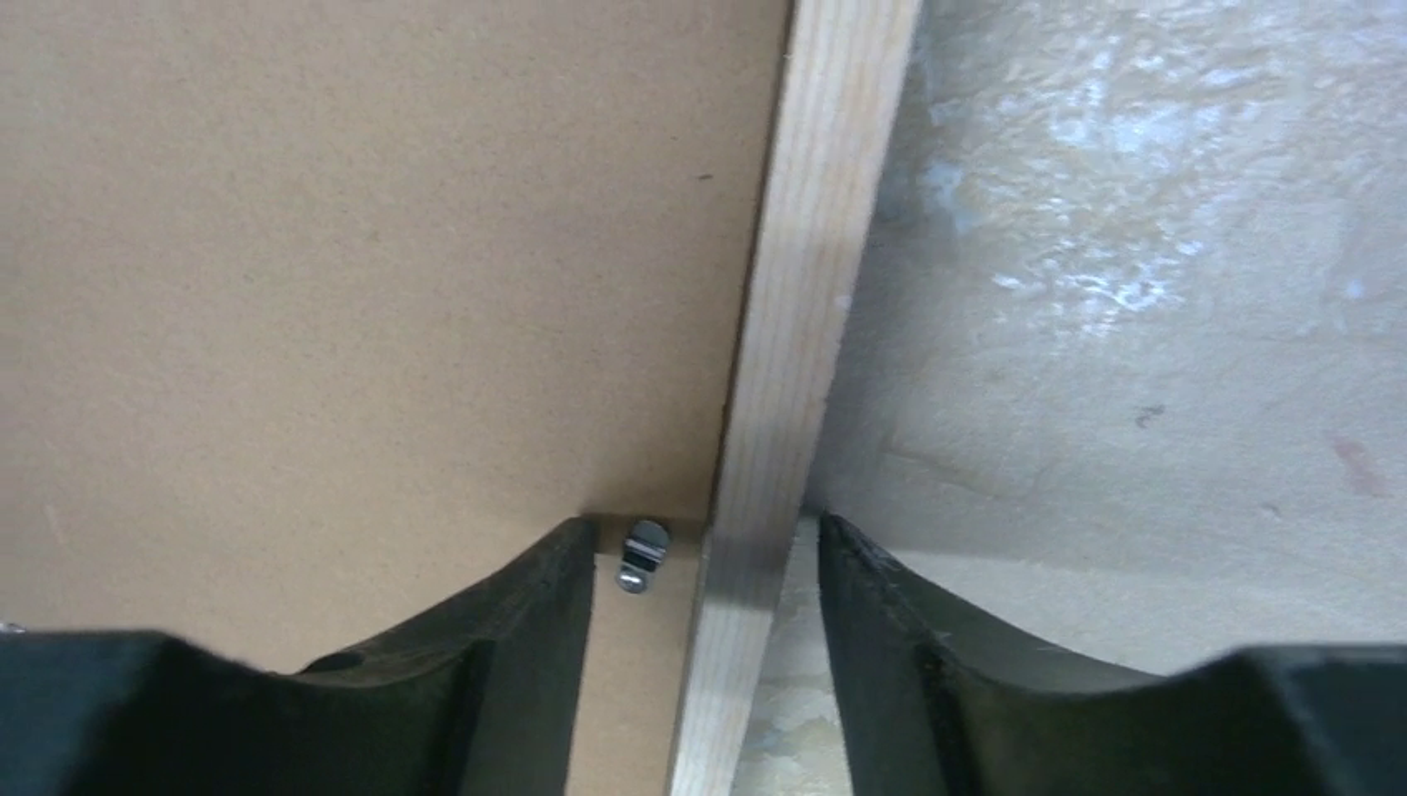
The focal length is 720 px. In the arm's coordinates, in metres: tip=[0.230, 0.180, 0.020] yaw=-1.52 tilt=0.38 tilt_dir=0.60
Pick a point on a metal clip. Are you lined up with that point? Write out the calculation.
Metal clip: pixel (642, 551)
Spot straight below the gripper: (707, 535)
Offset right in the image ~ -0.014 m
Offset up in the image ~ -0.007 m
Image right, in the arm's axes = (cos(yaw), sin(yaw)) = (cos(-1.52), sin(-1.52)) = (0.051, -0.999)
Image up, in the arm's axes = (-sin(yaw), cos(yaw)) = (0.999, 0.051)
Move = offset right * image right + offset up * image up = -0.014 * (0.051, -0.999) + (-0.007) * (0.999, 0.051) = (-0.008, 0.014) m
New position = tip + move = (0.230, 0.180) + (-0.008, 0.014) = (0.222, 0.194) m
Length of the move = sqrt((-0.008)**2 + 0.014**2) = 0.016 m
Lined up (within 0.02 m)? 0.016 < 0.02, so yes
